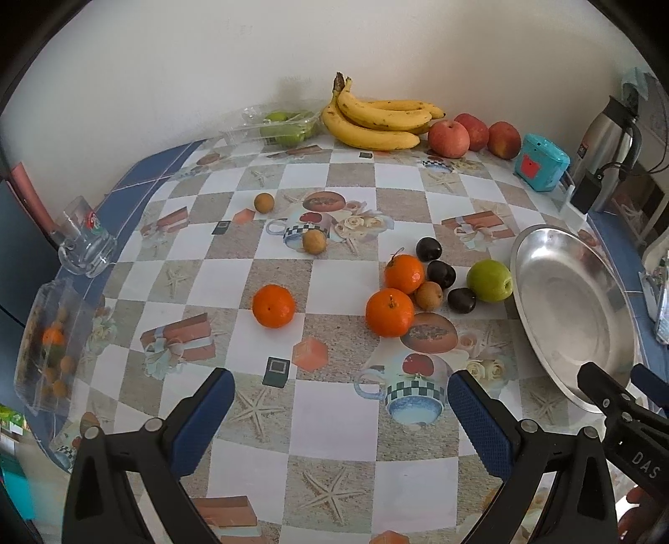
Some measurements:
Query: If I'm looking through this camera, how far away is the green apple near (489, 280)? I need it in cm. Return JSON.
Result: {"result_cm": 19.4}
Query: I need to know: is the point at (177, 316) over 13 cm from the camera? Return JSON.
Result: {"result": true}
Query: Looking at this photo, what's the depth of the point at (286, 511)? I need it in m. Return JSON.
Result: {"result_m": 0.139}
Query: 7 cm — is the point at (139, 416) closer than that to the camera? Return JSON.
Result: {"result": false}
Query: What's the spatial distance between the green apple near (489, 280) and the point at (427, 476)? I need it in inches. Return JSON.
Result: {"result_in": 6.6}
